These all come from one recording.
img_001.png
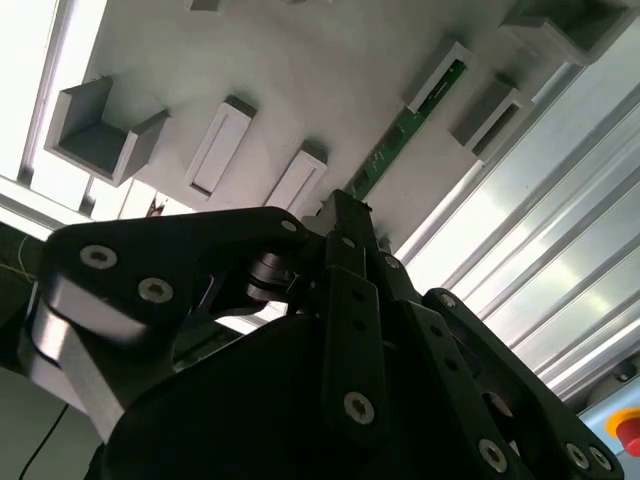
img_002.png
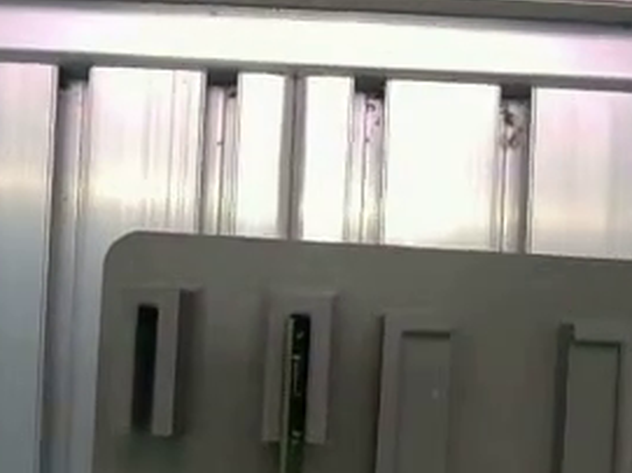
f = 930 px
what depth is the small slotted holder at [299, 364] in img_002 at About 21.8 cm from the camera.
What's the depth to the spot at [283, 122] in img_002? It's 25.3 cm away.
